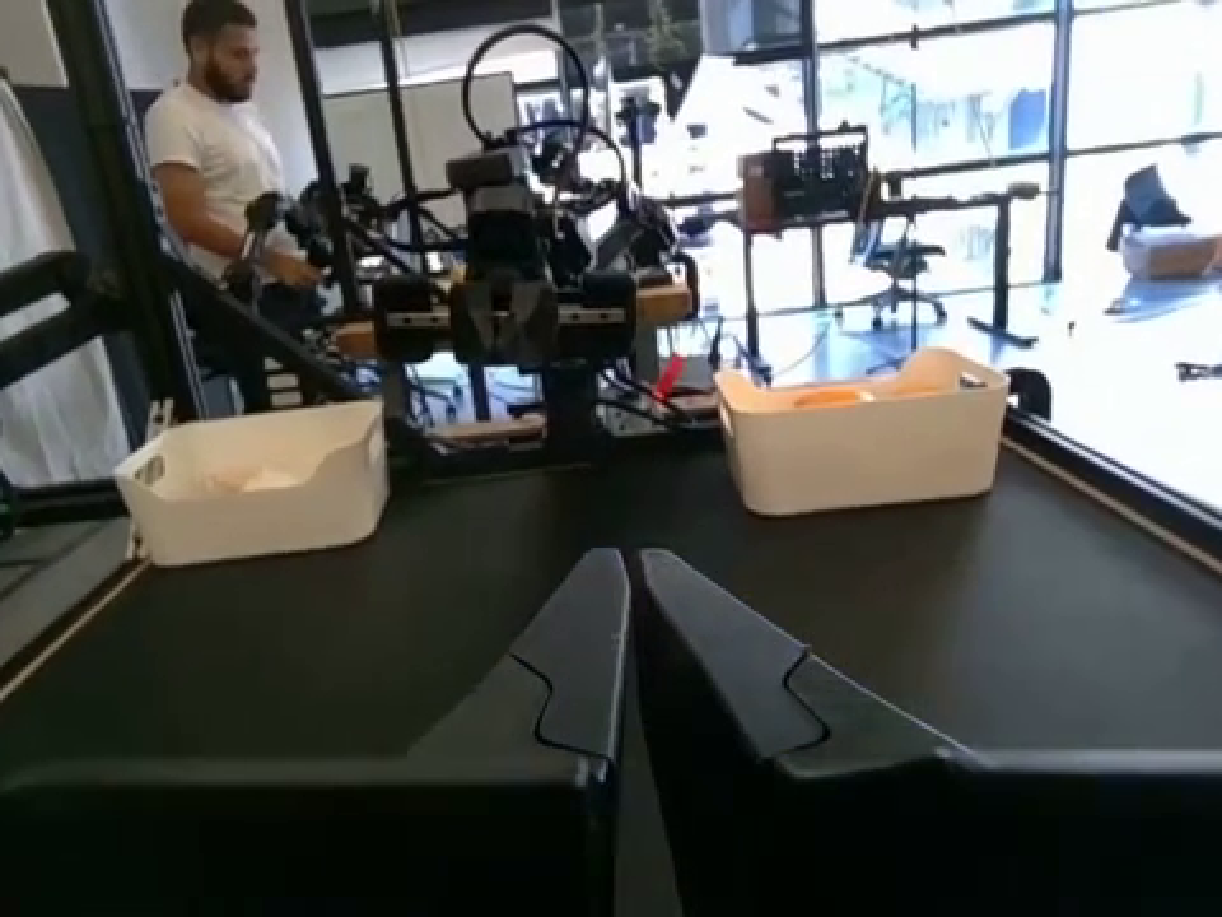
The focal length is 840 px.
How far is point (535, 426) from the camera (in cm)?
81.5
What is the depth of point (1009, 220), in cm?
374.1
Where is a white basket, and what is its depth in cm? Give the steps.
Location: (204, 523)
Opposite edges: (126, 500), (386, 469)
Apparent size = √((386 - 126)² + (500 - 469)²) = 262 px
Real size ≈ 20.0 cm
Distance = focal length · real size / apparent size = 840 · 20.0 / 262 = 64.1 cm
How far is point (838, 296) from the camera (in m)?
3.784
